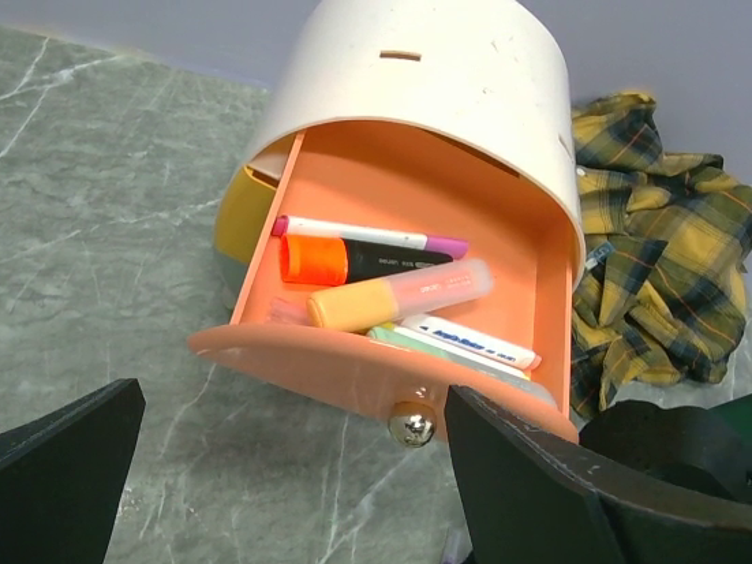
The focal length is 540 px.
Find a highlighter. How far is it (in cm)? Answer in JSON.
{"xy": [352, 307], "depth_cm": 26.3}
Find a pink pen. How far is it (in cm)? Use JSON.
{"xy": [285, 224], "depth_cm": 28.0}
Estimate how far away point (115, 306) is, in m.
0.424
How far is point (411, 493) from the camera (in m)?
0.459
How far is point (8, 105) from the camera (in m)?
0.458
